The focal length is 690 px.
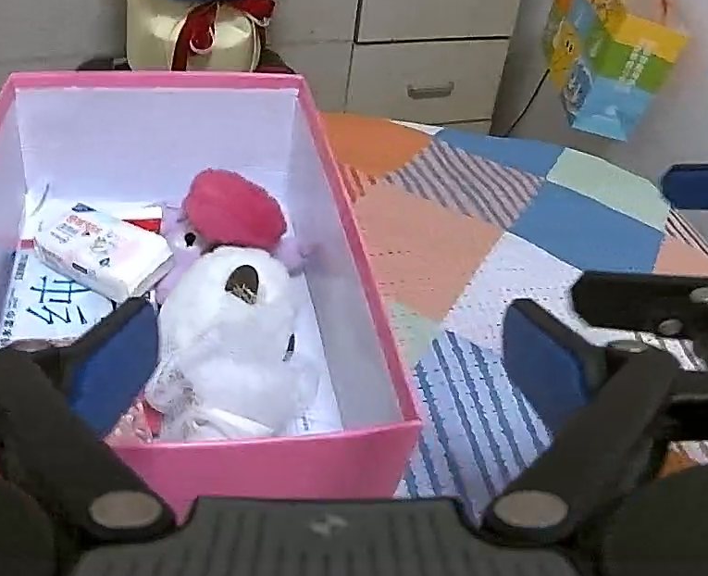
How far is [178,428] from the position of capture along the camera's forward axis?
31.0cm

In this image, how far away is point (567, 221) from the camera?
0.572 m

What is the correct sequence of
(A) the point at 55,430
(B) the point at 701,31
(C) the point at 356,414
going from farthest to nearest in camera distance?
(B) the point at 701,31 > (C) the point at 356,414 > (A) the point at 55,430

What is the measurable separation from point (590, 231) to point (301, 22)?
74.0 centimetres

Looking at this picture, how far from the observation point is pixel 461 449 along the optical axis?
38.7cm

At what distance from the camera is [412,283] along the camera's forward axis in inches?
19.14

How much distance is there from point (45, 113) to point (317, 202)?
7.85 inches

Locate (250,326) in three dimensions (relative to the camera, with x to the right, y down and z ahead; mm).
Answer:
(-52, 20, 347)

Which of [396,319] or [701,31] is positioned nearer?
[396,319]

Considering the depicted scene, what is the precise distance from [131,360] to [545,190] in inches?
21.14

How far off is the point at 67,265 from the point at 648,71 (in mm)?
812

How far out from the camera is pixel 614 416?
0.083 meters

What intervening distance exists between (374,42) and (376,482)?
1049 millimetres

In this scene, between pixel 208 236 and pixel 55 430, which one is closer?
pixel 55 430

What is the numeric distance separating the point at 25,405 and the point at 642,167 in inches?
42.16

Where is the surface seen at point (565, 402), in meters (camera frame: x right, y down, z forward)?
(0.036, 0.021, 0.115)

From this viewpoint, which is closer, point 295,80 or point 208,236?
point 208,236

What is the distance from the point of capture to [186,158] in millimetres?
475

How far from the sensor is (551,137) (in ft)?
4.213

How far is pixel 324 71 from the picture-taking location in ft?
3.935

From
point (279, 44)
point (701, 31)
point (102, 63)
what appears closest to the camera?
point (701, 31)

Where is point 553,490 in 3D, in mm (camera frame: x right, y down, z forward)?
(21, 22, 69)

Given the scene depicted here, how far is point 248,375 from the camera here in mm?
319
